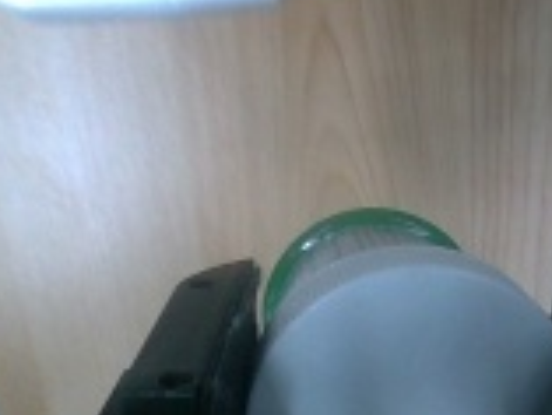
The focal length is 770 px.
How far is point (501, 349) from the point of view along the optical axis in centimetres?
8.1

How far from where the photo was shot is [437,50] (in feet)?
0.800

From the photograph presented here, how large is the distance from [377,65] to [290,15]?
0.031 m

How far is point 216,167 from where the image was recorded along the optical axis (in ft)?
0.820

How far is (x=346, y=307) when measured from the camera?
8.2cm

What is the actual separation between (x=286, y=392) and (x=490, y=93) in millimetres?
186

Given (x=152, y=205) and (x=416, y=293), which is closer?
(x=416, y=293)

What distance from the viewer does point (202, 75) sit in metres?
0.244

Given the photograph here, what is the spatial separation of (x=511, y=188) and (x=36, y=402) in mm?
178

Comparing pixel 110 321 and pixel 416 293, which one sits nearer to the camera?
pixel 416 293

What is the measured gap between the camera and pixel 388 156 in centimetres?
25.0

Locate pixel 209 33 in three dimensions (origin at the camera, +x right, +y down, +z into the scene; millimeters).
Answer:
(-20, -52, 242)

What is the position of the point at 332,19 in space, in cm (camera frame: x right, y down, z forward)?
(1.8, -5.7, 24.2)

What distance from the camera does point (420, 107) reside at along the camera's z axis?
247mm

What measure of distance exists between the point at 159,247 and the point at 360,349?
179 mm

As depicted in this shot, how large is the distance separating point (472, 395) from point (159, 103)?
18.1 cm

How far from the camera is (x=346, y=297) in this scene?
8.2 cm

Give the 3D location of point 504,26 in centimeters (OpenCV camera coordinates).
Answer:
(7.2, -5.6, 24.2)

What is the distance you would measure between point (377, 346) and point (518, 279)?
7.55 inches

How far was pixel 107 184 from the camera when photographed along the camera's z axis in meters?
0.250
